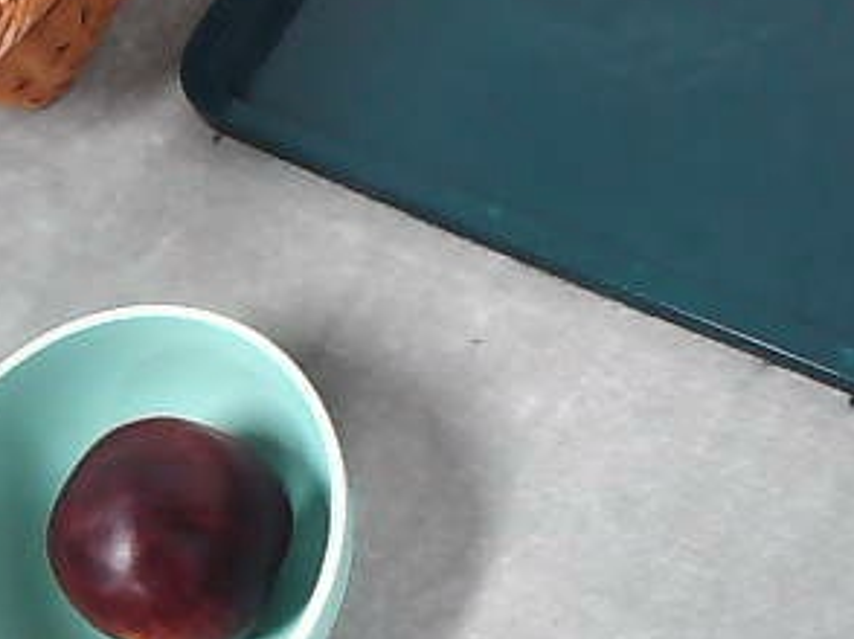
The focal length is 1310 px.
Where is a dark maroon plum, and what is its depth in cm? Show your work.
Pixel: (169, 518)
Opposite edges: (63, 492), (274, 576)
Apparent size = √((274 - 63)² + (576 - 492)²) = 227 px
Actual size ≈ 5.8 cm
Depth = focal length · actual size / apparent size = 1310 · 5.8 / 227 = 33.5 cm
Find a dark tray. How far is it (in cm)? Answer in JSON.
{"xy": [777, 82], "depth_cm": 38.0}
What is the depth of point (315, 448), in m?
0.352
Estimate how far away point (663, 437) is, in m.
0.355
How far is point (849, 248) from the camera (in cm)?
35.6
